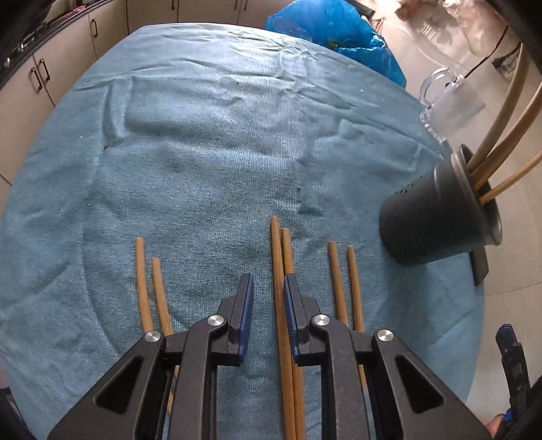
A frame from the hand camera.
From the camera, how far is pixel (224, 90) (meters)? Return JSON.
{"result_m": 0.176}

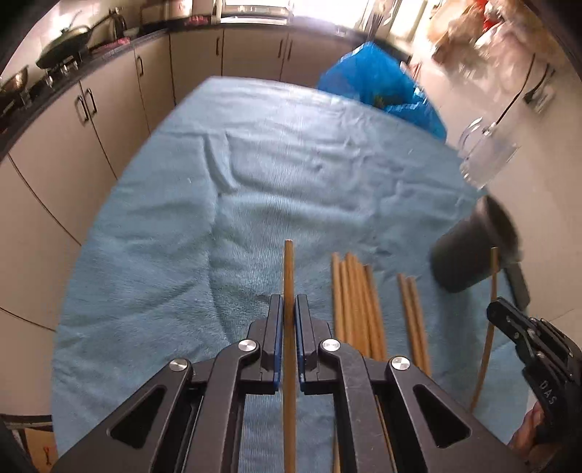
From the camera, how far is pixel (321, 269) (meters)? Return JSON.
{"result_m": 0.200}

